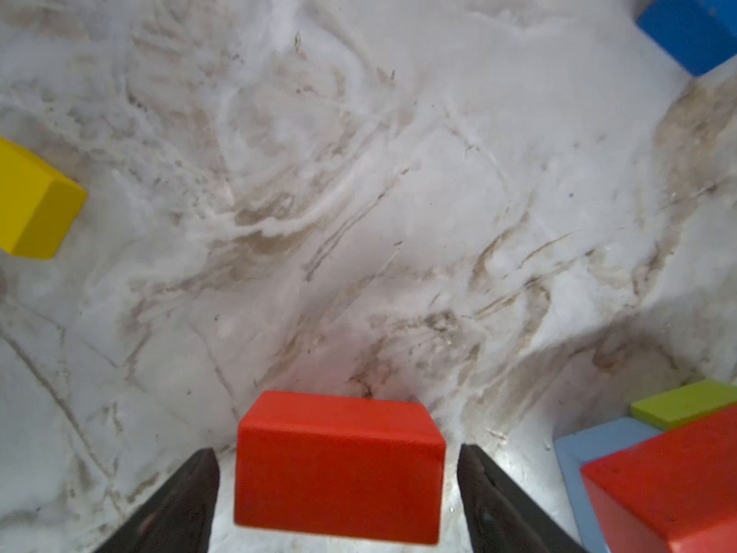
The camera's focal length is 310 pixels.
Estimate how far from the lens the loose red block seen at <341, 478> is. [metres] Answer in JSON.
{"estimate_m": 0.091}
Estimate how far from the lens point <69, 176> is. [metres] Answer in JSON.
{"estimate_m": 0.113}
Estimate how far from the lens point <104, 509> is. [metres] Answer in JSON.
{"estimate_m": 0.111}
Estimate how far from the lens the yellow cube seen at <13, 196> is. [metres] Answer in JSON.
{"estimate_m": 0.098}
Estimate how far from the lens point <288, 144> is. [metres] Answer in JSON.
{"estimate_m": 0.117}
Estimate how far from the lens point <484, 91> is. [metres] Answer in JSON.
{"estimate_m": 0.122}
